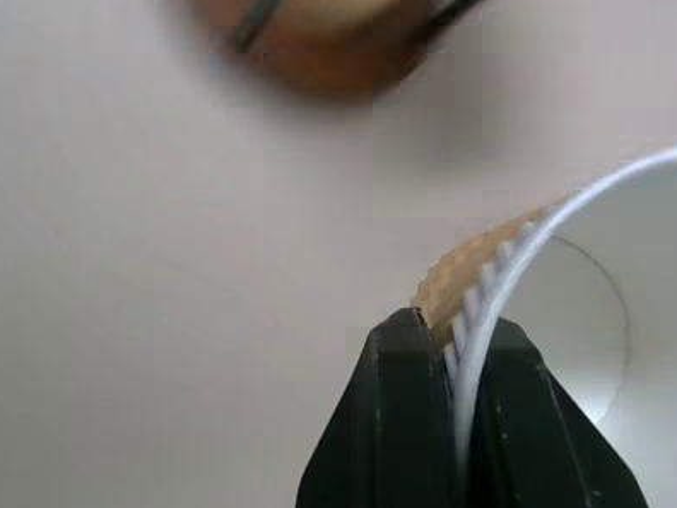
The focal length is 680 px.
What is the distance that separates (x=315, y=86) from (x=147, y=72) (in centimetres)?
5.8

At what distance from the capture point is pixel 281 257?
9.56 inches

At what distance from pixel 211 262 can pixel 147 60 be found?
0.071 metres

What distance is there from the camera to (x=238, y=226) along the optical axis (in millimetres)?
238

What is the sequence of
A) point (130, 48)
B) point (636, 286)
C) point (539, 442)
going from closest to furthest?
point (539, 442) → point (636, 286) → point (130, 48)

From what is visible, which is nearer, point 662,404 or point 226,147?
point 662,404

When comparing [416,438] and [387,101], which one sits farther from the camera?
[387,101]

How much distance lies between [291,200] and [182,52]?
0.206 ft

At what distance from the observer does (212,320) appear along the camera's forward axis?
23.5cm

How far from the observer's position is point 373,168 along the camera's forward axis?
25.3 centimetres

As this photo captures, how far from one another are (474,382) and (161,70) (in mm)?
189

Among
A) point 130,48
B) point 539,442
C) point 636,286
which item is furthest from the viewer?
point 130,48

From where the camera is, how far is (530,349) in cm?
7.3

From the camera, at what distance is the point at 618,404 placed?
143 mm

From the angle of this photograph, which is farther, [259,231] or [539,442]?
[259,231]

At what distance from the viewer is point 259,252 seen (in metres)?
0.240

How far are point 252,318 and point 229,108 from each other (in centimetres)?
7.4

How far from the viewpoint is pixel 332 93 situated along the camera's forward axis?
9.68 inches

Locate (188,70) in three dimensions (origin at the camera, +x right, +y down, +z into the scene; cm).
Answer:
(-5.1, -6.2, 23.0)

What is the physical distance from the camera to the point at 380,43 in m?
0.252

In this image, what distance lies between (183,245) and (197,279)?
13mm

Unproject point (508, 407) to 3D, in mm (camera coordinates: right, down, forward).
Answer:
(17, 15, 67)

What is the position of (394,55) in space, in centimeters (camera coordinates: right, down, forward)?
(2.1, -7.5, 25.3)
